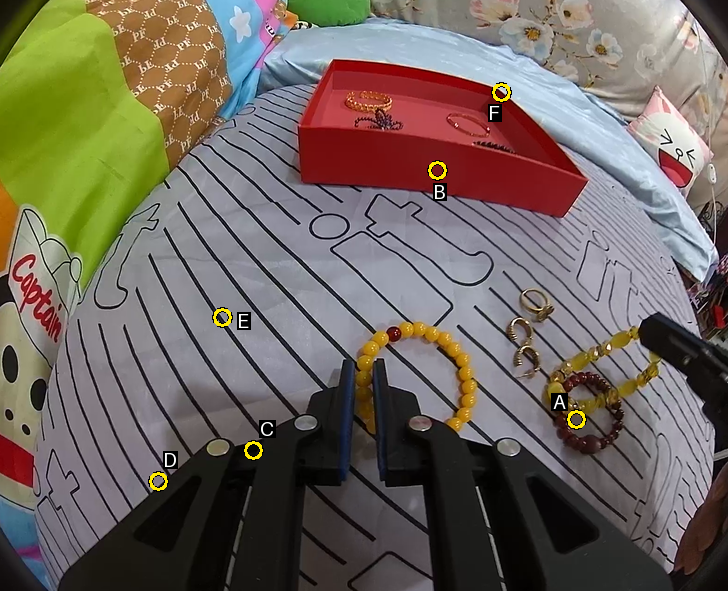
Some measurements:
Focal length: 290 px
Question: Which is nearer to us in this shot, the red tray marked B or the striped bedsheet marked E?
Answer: the striped bedsheet

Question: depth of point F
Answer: roughly 29.4 cm

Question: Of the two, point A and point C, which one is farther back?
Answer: point A

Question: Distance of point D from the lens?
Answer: roughly 9.1 cm

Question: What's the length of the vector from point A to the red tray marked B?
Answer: roughly 19.3 cm

